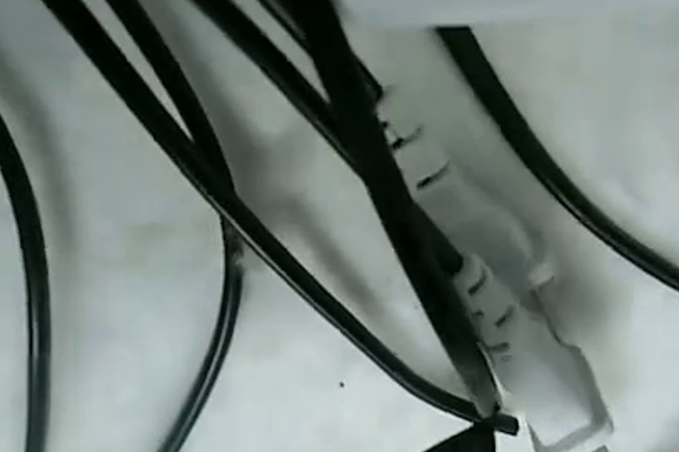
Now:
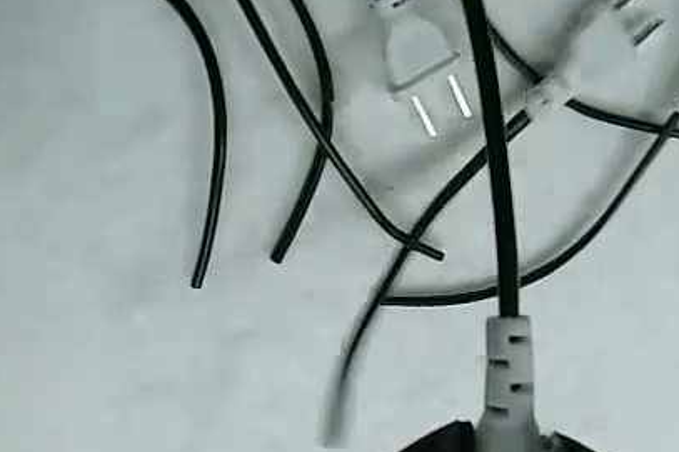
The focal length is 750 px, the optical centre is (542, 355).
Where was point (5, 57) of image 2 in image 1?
out of view
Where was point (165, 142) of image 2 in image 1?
out of view
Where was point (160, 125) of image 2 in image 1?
out of view
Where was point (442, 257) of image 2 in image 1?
out of view
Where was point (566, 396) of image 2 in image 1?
out of view
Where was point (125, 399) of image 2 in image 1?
out of view
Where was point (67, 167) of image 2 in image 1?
out of view
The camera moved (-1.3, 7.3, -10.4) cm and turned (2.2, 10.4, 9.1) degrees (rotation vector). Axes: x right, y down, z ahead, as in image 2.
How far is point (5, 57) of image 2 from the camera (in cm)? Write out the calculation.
Same point in image 1: out of view, so can't triangulate
Estimated depth ~ 19.8 cm
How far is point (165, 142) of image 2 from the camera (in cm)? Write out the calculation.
Same point in image 1: out of view, so can't triangulate
Estimated depth ~ 21.8 cm
